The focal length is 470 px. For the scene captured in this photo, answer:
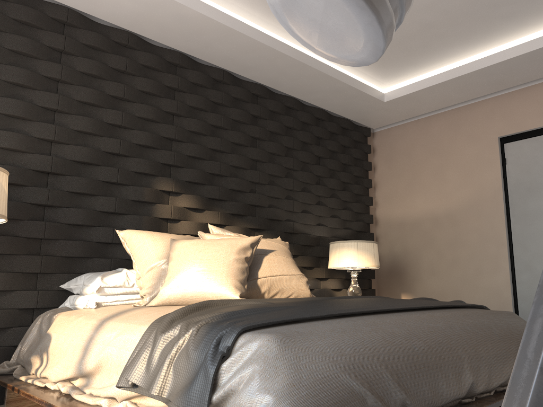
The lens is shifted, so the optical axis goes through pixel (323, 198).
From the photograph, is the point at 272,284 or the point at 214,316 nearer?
the point at 214,316

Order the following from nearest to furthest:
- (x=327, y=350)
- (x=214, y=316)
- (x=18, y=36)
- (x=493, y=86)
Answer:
1. (x=327, y=350)
2. (x=214, y=316)
3. (x=18, y=36)
4. (x=493, y=86)

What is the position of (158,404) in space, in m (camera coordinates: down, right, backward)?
(0.70, -0.56, -1.58)

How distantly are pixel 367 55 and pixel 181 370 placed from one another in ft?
4.78

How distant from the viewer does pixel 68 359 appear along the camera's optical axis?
2080 millimetres

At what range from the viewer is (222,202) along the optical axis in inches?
146

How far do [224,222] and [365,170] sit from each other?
200 centimetres

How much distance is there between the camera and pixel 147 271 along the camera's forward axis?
2554 millimetres

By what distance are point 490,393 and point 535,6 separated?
9.06 ft

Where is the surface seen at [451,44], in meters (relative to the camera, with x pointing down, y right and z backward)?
(-1.28, 1.07, -3.87)

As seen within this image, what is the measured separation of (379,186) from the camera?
5311 mm

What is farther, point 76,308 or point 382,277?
point 382,277

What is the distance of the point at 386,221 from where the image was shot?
17.0 ft

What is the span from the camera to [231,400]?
130cm

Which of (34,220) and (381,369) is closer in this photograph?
(381,369)

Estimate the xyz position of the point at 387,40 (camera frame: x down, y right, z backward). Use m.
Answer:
(-0.07, 0.03, -0.21)

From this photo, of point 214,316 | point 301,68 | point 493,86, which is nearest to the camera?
point 214,316

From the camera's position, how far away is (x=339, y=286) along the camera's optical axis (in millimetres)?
4546

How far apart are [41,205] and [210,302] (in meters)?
1.60

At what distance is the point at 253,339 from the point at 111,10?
8.72 feet

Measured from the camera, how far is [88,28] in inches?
123

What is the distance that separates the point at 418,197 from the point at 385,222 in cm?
48

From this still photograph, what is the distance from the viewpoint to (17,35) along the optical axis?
2774mm
